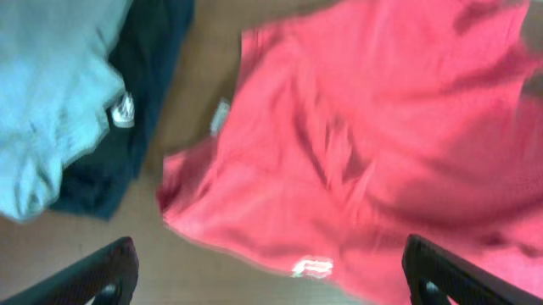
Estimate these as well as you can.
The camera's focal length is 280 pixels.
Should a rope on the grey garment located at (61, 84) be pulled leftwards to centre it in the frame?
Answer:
No.
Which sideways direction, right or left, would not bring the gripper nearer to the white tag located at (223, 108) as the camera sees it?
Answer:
Right.
